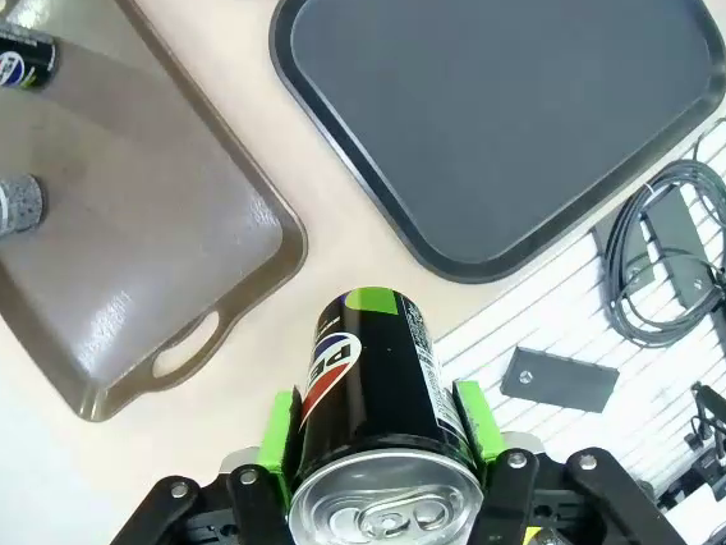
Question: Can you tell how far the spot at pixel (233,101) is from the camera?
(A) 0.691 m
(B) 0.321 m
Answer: (B) 0.321 m

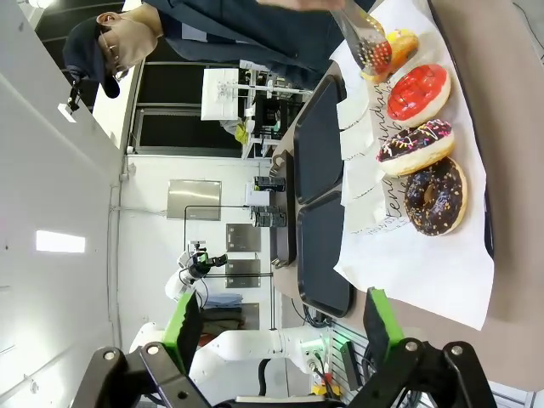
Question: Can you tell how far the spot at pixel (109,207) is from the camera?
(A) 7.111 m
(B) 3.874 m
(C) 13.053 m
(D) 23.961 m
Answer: (B) 3.874 m

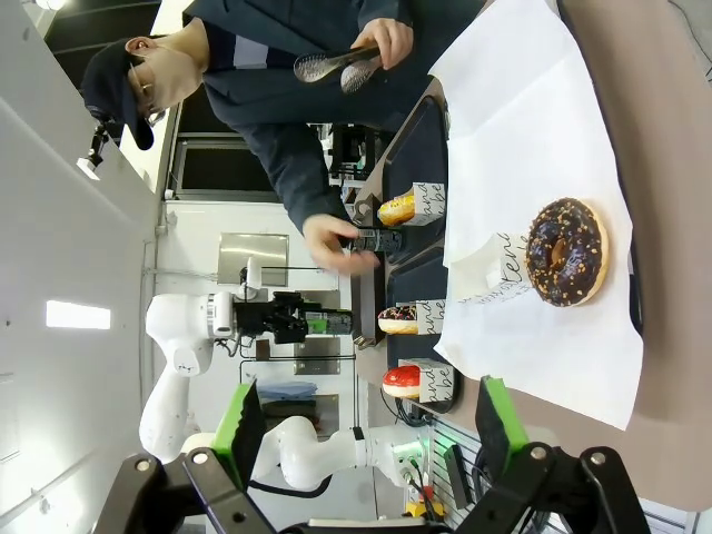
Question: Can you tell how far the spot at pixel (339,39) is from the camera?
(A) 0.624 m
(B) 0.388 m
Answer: (A) 0.624 m

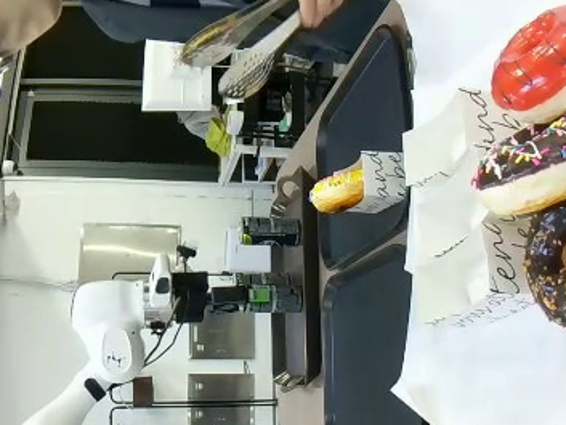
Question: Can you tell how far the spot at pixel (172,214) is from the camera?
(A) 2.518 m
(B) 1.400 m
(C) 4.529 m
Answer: (C) 4.529 m

